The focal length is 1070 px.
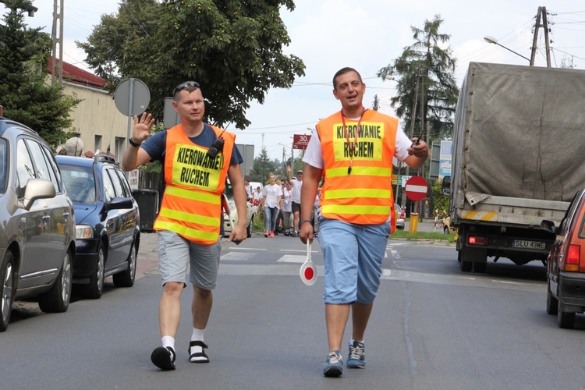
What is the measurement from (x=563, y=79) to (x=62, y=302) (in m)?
9.77

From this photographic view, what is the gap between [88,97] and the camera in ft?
162

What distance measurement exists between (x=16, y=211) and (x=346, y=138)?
312 cm

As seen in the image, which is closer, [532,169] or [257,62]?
[532,169]

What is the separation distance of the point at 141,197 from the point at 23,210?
643cm

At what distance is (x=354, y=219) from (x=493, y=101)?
35.4ft

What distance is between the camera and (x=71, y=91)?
155 ft

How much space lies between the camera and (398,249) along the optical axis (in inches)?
1056

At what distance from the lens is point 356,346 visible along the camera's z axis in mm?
7344

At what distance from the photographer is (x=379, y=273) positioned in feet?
23.6

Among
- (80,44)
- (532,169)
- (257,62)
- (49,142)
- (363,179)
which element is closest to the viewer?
(363,179)

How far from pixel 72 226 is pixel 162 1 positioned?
27239mm

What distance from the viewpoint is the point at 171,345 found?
268 inches

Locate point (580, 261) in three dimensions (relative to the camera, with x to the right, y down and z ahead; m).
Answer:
(2.88, 0.67, 10.68)

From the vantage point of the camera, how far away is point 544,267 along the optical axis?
22.3 meters

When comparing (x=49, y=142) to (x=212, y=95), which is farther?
(x=212, y=95)

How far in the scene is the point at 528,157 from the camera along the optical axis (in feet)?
56.2

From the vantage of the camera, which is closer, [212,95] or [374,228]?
[374,228]

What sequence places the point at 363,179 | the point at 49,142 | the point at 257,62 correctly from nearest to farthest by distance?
1. the point at 363,179
2. the point at 49,142
3. the point at 257,62

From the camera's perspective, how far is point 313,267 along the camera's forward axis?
7375 mm

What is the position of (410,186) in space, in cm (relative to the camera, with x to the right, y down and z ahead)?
(376, -26, 3400)

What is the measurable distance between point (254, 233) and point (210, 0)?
8.12 meters

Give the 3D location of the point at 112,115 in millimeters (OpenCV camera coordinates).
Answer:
(-8808, -3879, 52312)
